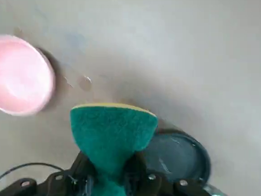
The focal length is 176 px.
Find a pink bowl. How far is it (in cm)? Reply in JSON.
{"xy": [14, 76], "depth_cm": 34.0}
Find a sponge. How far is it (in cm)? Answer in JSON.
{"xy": [111, 135], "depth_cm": 12.1}
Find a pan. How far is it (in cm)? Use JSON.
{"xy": [177, 156], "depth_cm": 36.5}
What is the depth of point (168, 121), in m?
0.35
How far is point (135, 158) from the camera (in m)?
0.12
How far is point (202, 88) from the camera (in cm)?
32.9
